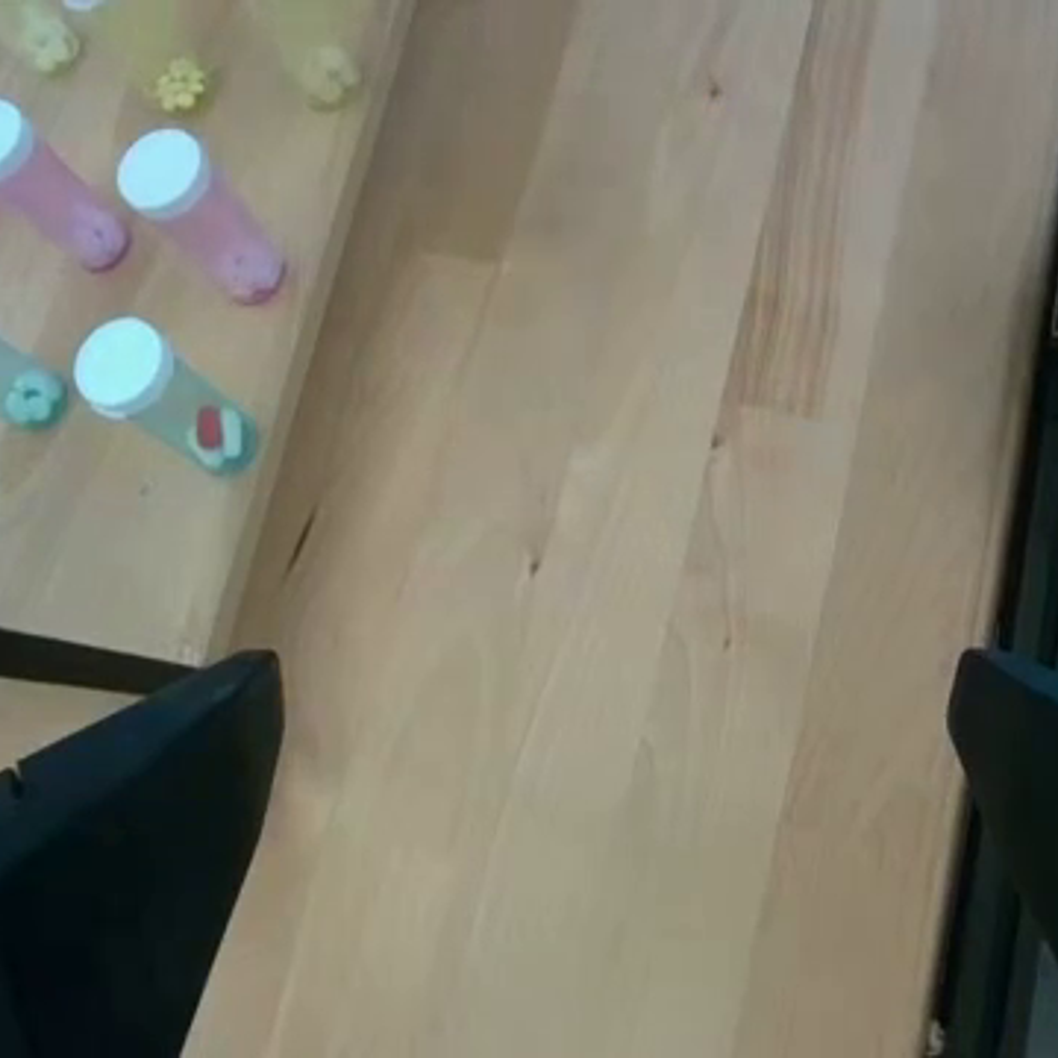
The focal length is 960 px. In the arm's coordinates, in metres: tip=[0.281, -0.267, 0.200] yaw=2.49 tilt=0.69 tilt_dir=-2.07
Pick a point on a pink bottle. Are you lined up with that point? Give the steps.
Pink bottle: at (1, 160)
Where the gripper would land if it went straight down: (643, 808)
Gap right in the image ~ -0.185 m
Gap up in the image ~ 0.187 m
Image right, in the arm's axes = (cos(yaw), sin(yaw)) = (cos(2.49), sin(2.49)) = (-0.795, 0.606)
Image up, in the arm's axes = (-sin(yaw), cos(yaw)) = (-0.606, -0.795)
Move = gap right * image right + gap up * image up = -0.185 * (-0.795, 0.606) + 0.187 * (-0.606, -0.795) = (0.034, -0.261) m
New position = tip + move = (0.281, -0.267) + (0.034, -0.261) = (0.315, -0.528) m
Distance to move = sqrt(0.034**2 + (-0.261)**2) = 0.263 m
Lined up (within 0.02 m)? 0.263 >= 0.02, so no
